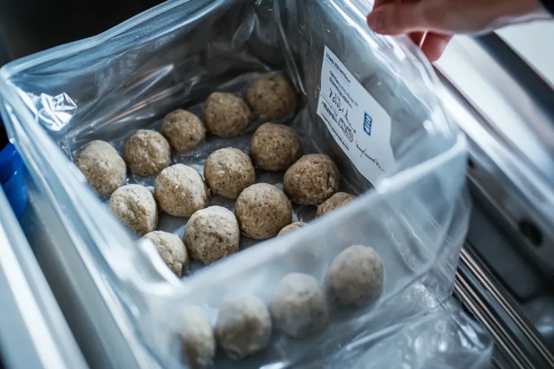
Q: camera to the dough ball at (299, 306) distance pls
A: 23.4 in
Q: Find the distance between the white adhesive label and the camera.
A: 26.9 in
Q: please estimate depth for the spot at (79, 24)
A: 31.2 in
